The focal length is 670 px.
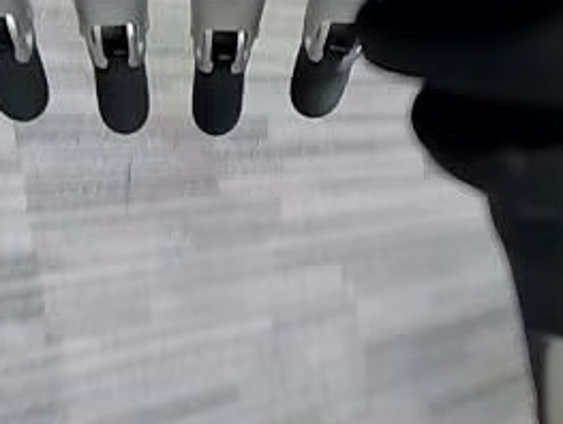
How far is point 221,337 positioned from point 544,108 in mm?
730

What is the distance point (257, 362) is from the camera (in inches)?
31.93

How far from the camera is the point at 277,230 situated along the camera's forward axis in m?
0.86

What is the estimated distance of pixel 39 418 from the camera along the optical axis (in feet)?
2.07

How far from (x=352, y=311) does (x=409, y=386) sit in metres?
0.16

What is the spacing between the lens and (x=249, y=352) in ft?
2.64

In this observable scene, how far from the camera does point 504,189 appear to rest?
0.09 meters

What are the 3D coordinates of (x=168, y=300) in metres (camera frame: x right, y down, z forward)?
(-0.129, 0.101, 0.741)

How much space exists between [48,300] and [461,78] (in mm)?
641

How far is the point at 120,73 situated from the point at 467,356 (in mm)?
1004

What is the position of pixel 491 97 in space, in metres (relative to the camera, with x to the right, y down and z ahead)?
(0.022, -0.012, 0.076)

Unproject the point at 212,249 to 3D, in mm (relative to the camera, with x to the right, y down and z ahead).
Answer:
(-82, 45, 789)

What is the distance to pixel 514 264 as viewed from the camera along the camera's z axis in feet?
0.34

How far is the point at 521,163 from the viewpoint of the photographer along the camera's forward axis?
84 mm

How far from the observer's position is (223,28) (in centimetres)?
13.8

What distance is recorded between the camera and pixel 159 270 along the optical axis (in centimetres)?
74.0

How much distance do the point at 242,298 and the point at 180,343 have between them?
103 millimetres

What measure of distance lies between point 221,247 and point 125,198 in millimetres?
138
